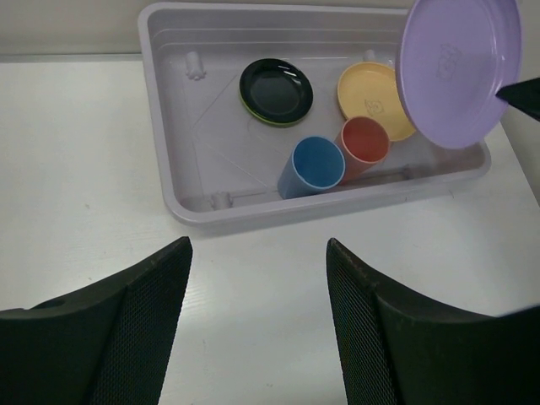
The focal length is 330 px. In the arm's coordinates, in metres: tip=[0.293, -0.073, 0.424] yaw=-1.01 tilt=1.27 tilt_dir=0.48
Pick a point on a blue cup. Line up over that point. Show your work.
Blue cup: at (314, 169)
Going straight down, the gripper lands at: (204, 308)
Offset right in the picture ≈ 0.166 m
Offset up in the picture ≈ 0.231 m
Picture right, in the arm's axes = (cos(yaw), sin(yaw)) = (cos(-1.01), sin(-1.01)) = (0.532, -0.847)
Picture up, in the arm's axes = (-sin(yaw), cos(yaw)) = (0.847, 0.532)
Move = offset right × picture right + offset up × picture up = 0.166 × (0.532, -0.847) + 0.231 × (0.847, 0.532) = (0.284, -0.018) m
New position = tip + move = (0.293, -0.073) + (0.284, -0.018) = (0.577, -0.091) m
Length of the move = √(0.284² + (-0.018)²) = 0.285 m
Lined up already (within 0.02 m)? 0.285 ≥ 0.02, so no
